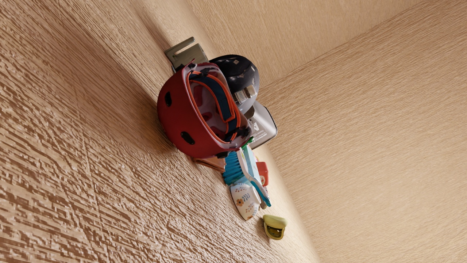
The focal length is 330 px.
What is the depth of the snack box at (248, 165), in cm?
111.1
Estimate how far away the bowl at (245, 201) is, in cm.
99.0
